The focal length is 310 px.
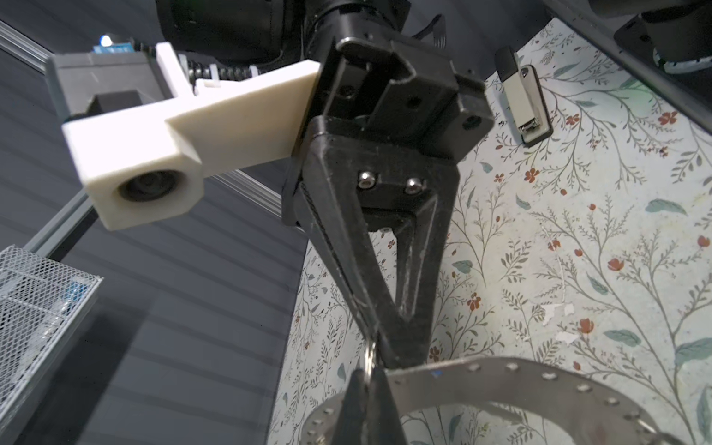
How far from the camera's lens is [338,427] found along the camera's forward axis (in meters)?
0.073

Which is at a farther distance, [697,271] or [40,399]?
[40,399]

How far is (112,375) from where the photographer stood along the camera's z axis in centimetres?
51.6

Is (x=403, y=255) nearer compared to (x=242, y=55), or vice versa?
(x=403, y=255)

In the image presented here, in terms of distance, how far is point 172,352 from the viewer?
0.582 metres

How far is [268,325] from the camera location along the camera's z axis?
728mm

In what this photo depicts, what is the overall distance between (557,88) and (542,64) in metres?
0.068

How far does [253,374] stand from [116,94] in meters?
0.662

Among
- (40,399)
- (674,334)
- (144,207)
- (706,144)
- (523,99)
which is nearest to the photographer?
(144,207)

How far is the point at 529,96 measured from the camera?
40.0cm

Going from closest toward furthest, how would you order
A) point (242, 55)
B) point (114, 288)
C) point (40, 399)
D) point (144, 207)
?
point (144, 207) < point (242, 55) < point (40, 399) < point (114, 288)

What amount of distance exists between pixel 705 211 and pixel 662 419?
15.0cm

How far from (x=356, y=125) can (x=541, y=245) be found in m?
0.290

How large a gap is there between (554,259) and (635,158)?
118 millimetres

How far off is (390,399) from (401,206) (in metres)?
0.076

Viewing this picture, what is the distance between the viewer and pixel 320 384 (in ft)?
1.735

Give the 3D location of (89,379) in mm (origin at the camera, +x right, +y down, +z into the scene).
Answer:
(-405, 222, 497)

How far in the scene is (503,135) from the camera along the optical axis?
0.449 metres

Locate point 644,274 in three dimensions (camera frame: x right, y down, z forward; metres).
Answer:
(0.235, 0.039, 0.247)

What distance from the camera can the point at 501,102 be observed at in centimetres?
48.5

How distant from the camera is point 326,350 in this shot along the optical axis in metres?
0.558

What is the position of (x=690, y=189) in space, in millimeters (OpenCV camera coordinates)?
(276, -26, 246)
